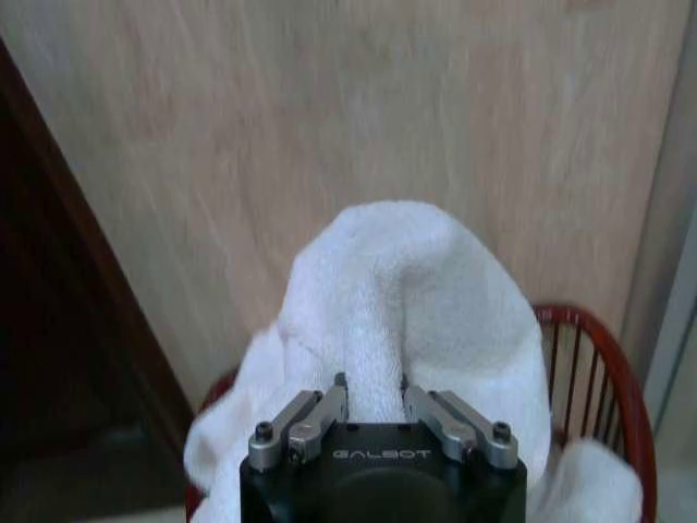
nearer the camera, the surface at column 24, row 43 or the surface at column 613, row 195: the surface at column 24, row 43
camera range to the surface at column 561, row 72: 26 cm
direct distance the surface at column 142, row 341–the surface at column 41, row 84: 20 cm
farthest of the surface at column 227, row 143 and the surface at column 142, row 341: the surface at column 142, row 341
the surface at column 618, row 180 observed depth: 29 cm
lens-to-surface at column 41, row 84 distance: 27 cm
